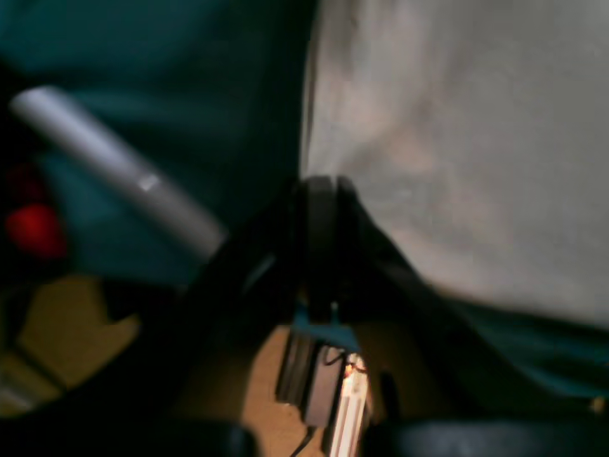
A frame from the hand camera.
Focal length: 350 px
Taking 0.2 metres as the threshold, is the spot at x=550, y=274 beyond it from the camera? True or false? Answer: false
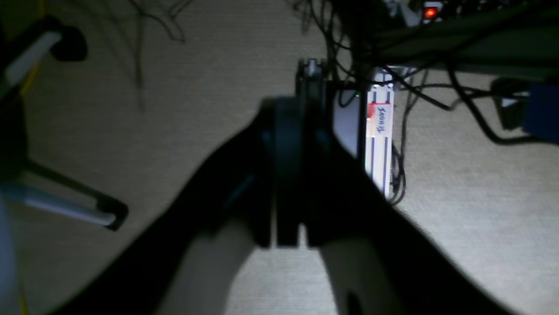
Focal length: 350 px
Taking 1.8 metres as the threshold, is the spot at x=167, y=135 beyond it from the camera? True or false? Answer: false
